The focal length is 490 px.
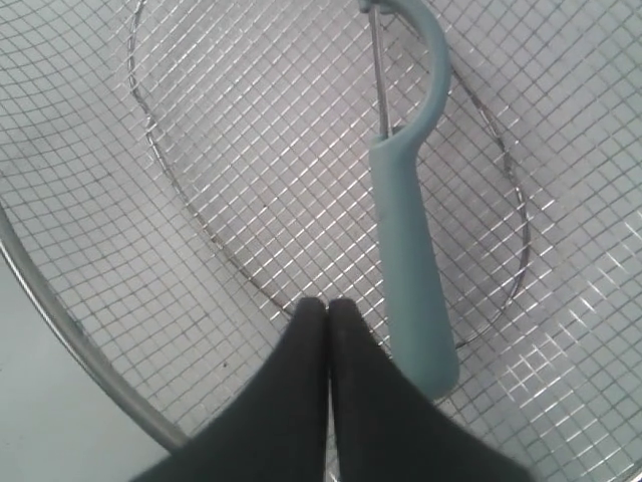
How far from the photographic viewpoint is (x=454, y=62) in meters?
0.20

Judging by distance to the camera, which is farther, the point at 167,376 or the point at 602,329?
the point at 167,376

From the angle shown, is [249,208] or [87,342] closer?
[87,342]

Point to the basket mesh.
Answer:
(222, 201)

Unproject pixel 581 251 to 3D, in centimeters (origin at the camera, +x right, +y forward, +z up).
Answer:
(10.1, 19.2, -1.2)

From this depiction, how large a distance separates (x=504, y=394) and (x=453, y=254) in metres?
0.06

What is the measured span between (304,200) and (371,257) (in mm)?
39

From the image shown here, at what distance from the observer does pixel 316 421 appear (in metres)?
0.08

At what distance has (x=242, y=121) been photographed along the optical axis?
0.23 metres

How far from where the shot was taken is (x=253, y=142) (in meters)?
0.23

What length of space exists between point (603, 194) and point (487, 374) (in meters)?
0.08

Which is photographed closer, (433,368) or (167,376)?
(433,368)

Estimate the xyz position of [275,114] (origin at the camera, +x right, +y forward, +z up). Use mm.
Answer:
(-20, 228, 48)

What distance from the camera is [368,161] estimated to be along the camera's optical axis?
208 mm

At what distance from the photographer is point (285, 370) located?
8.6 cm

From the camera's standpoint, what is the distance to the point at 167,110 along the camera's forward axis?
0.24m

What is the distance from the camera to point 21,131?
0.842ft

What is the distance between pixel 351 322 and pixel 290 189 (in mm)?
127
